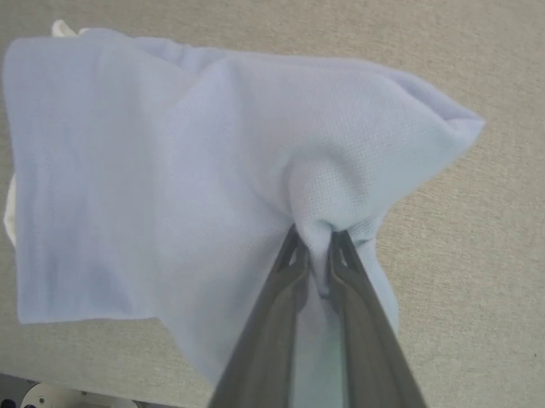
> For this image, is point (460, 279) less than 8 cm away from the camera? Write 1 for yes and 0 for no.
0
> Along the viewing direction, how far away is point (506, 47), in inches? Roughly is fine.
It's about 8 in away.
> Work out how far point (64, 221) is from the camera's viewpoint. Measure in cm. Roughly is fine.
It's about 20 cm away.
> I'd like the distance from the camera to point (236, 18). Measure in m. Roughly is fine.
0.20 m.
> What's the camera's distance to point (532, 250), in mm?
195 mm or so.
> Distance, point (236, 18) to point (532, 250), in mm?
Estimated: 288 mm.
